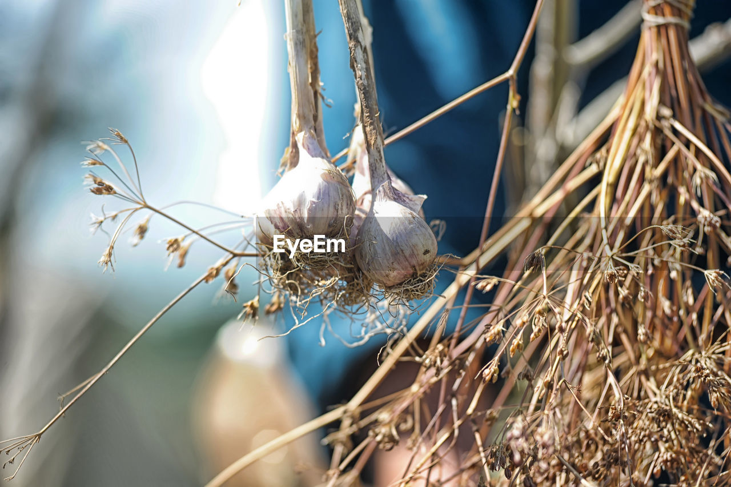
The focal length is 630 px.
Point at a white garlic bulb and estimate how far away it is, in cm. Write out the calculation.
Position in the image: (306, 198)
Endpoints: (268, 243), (334, 166)
Size in pixels = sqrt((334 - 268)^2 + (243 - 166)^2) = 101 px
Actual size ≈ 5.0 cm
Depth = focal length * actual size / size in pixels = 630 * 5.0 / 101 = 31.2 cm
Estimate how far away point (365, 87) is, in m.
0.315
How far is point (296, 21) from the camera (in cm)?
32.9
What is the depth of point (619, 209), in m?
0.372
